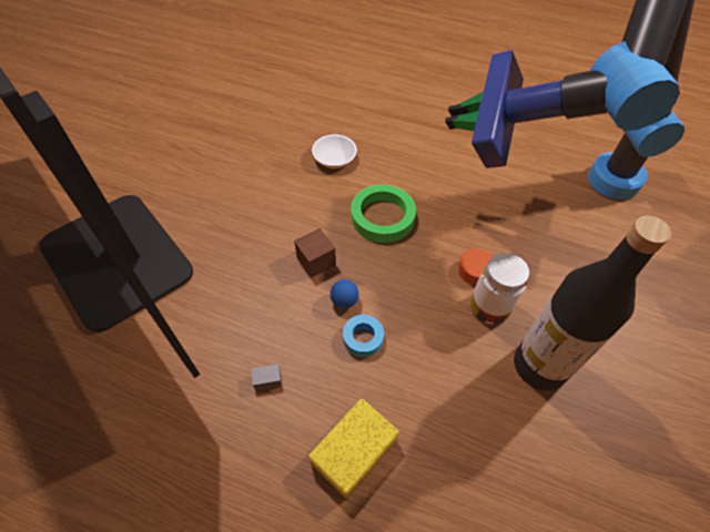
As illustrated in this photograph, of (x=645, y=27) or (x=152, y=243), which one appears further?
(x=152, y=243)

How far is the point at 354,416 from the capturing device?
0.599 meters

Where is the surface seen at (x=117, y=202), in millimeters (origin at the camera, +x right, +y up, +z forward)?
(-400, 107, 825)

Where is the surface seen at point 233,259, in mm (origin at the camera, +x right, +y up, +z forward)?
(-192, 10, 774)

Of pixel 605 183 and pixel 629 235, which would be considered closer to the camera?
pixel 629 235

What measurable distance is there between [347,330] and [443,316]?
14.5 cm

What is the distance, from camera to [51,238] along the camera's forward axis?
2.558 ft

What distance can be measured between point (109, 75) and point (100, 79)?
1.9cm

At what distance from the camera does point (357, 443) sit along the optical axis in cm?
58.1

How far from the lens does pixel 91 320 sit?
27.50 inches

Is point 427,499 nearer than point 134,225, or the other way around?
point 427,499

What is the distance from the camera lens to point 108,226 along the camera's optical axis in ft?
2.248

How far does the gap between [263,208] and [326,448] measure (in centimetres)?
42.2

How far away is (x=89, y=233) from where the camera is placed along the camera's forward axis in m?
0.787

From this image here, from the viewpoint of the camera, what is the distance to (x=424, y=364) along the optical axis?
26.73 inches

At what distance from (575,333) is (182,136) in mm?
763

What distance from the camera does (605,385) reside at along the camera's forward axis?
2.183ft

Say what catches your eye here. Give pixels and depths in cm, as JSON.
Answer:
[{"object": "jar", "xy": [499, 288], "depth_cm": 64.0}, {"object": "bowl", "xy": [334, 151], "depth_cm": 91.0}]
